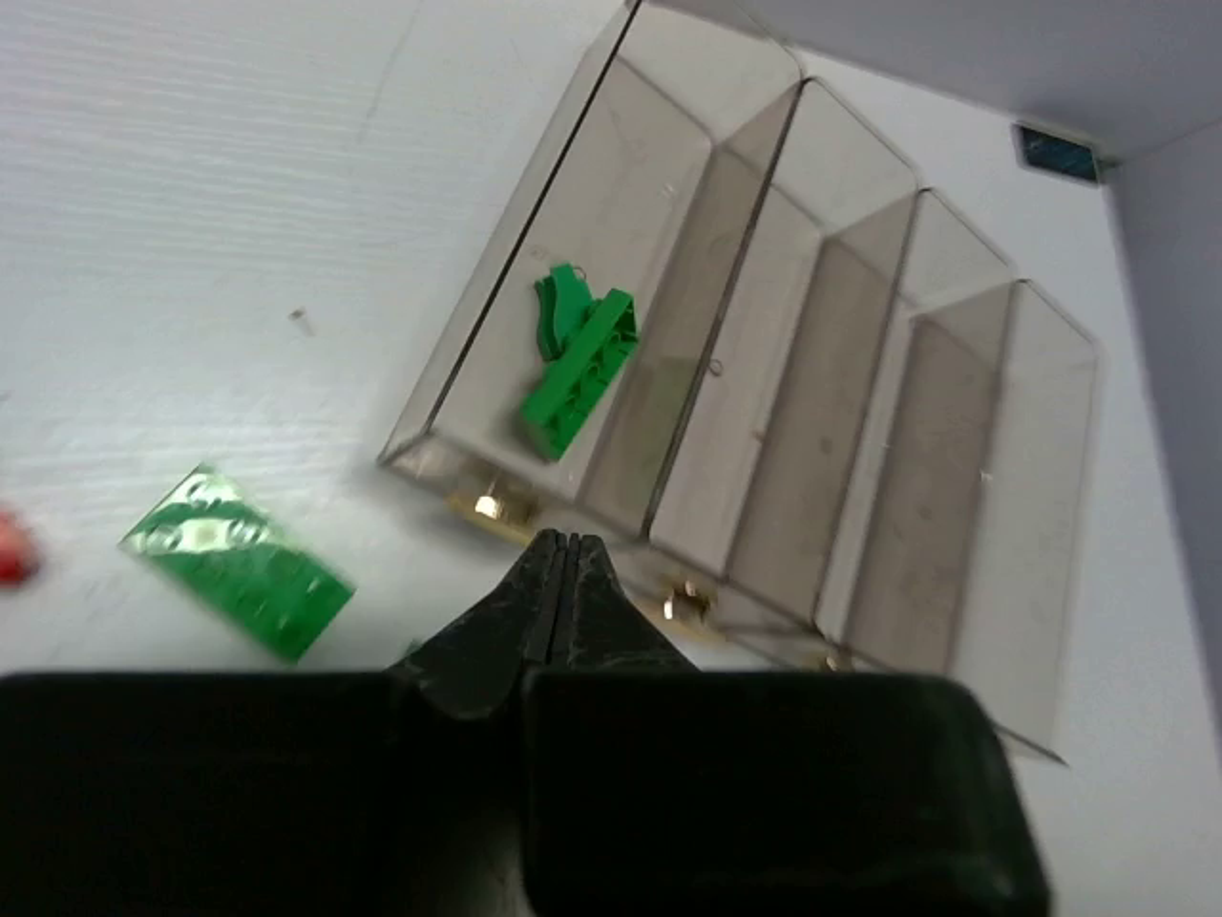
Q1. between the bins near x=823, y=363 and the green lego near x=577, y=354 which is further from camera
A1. bins

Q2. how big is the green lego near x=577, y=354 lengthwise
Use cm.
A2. 6.8

